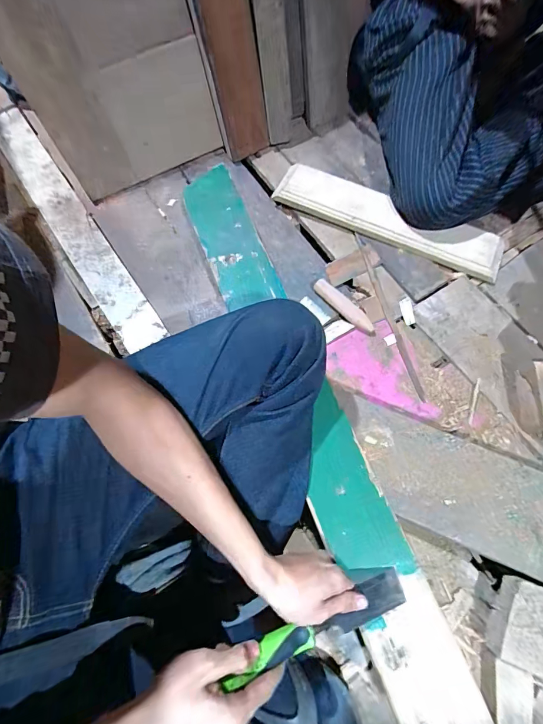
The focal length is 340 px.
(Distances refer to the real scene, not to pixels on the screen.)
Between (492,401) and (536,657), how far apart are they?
37.2 centimetres

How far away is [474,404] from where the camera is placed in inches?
24.80

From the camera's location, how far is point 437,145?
25.82 inches

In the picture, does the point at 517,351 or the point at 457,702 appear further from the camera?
the point at 517,351

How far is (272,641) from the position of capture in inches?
13.62

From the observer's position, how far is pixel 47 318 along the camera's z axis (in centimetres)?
22.9

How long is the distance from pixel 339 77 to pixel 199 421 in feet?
2.87

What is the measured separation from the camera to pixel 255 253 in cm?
59.0

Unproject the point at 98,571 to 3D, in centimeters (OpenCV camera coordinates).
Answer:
(-18.2, 21.9, 35.9)

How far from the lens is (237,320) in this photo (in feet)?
1.29

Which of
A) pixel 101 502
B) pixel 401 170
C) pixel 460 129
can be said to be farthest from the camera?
pixel 401 170

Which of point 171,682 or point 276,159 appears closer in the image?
point 171,682

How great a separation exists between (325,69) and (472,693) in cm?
112.1

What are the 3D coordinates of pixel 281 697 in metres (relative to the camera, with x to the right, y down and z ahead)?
(0.012, 0.413, 0.423)

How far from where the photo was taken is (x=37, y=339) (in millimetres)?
222

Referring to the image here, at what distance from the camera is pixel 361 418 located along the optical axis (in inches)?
21.50

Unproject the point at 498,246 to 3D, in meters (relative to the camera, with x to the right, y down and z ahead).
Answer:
(0.475, -0.242, 0.719)

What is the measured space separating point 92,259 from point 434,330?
729 mm

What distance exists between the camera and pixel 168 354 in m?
0.40

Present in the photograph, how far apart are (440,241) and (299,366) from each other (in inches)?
20.23

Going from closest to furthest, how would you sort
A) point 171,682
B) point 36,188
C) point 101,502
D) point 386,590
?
point 171,682 < point 101,502 < point 386,590 < point 36,188

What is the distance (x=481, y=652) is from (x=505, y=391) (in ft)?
1.36

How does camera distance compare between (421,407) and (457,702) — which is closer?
(457,702)
